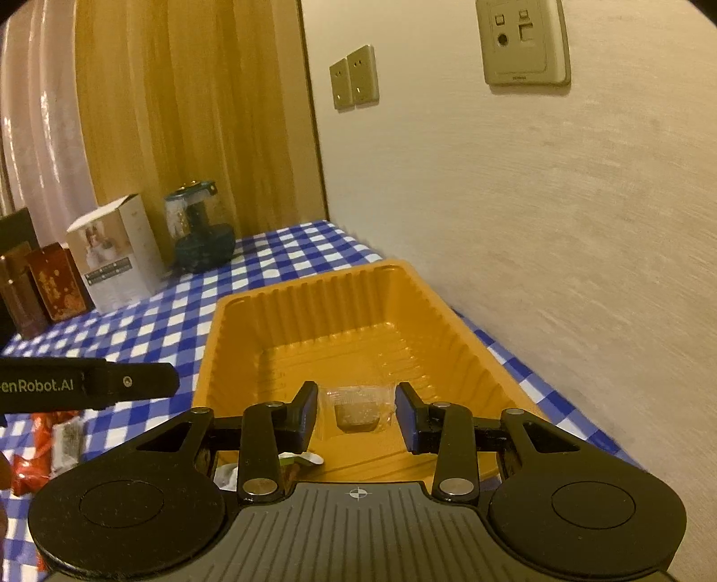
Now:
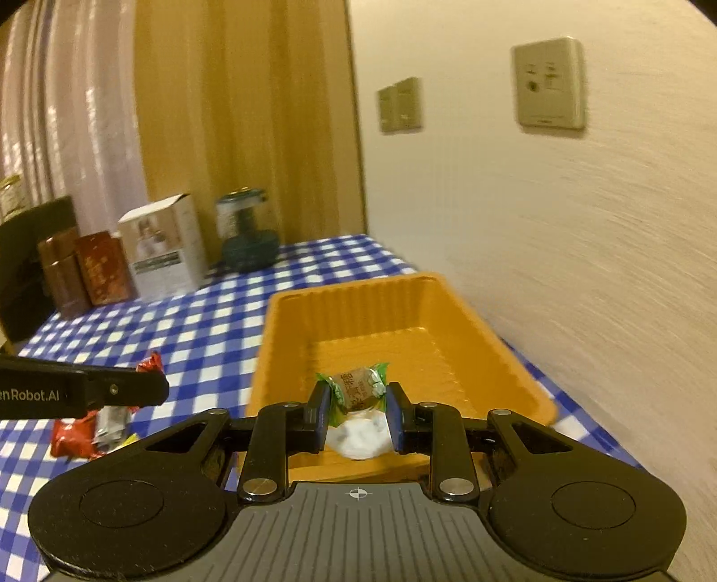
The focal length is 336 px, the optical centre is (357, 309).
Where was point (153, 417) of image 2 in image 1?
[107, 445]
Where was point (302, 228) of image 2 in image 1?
[258, 219]
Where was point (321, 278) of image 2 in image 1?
[279, 272]
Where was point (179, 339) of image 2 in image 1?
[132, 353]
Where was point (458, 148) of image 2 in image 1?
[418, 118]
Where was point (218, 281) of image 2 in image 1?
[173, 284]
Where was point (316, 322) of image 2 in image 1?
[269, 325]
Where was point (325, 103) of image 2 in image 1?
[275, 85]
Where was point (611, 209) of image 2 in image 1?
[605, 178]
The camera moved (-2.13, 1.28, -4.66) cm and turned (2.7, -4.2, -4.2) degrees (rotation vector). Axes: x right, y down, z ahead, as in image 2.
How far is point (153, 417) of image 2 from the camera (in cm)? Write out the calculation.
In image 1: (107, 445)
Lens distortion: too large to triangulate
Depth ≈ 31.7 cm
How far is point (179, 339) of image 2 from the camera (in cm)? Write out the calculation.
In image 1: (132, 353)
Lens distortion: too large to triangulate
Depth ≈ 46.4 cm
